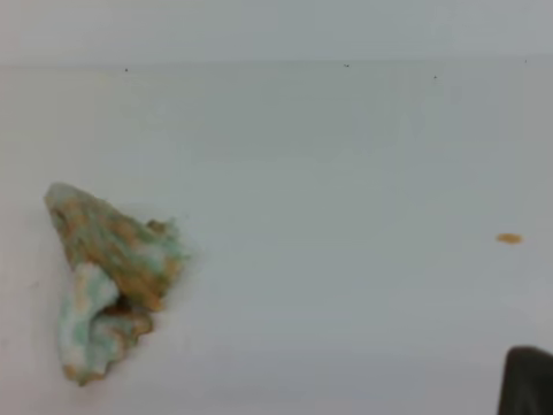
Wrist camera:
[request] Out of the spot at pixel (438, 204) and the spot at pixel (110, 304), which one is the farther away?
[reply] spot at pixel (438, 204)
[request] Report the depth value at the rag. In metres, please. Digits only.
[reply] 0.341
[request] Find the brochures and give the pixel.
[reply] not visible
